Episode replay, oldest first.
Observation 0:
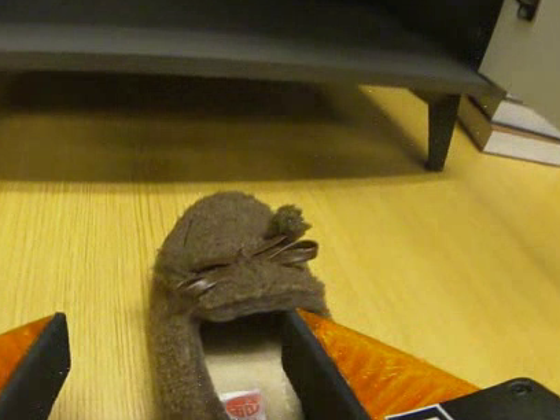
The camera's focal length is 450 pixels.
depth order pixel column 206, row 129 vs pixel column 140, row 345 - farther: Pixel column 206, row 129
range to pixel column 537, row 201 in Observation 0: 42.5 cm
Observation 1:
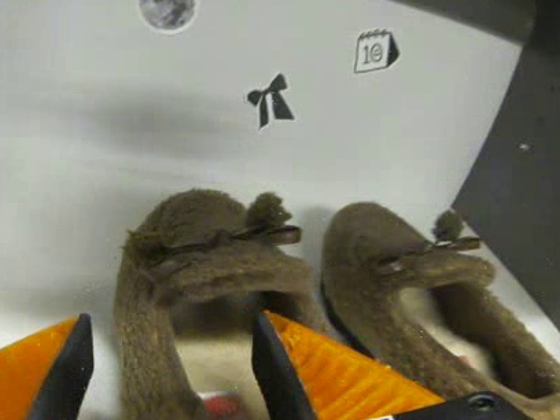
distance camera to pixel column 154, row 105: 32.2 cm
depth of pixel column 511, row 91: 38.8 cm
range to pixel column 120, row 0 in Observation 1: 25.6 cm
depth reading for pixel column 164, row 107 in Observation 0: 38.1 cm
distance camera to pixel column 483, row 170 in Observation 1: 42.6 cm
